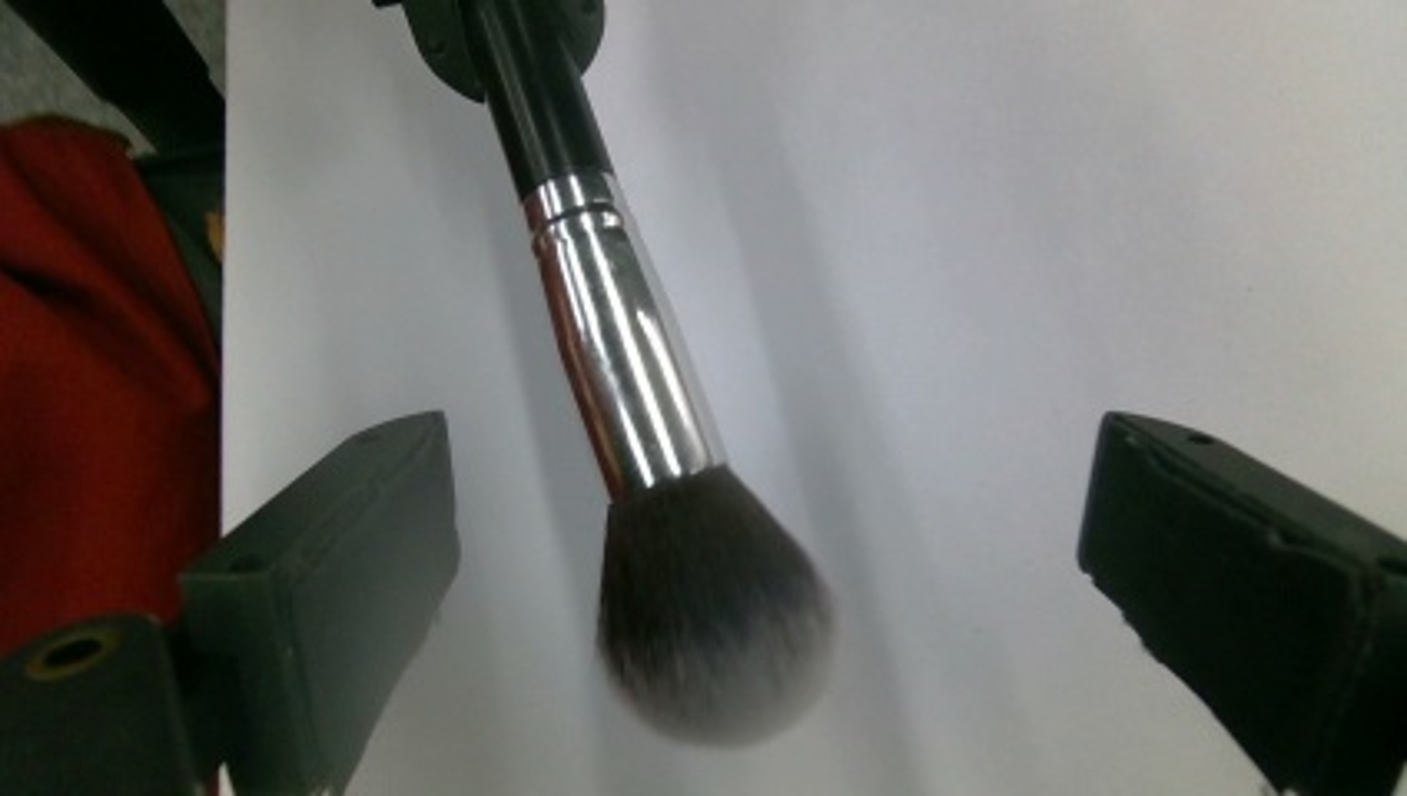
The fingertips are 68mm off the table.
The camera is 179mm above the table.
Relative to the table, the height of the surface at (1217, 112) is 0mm.
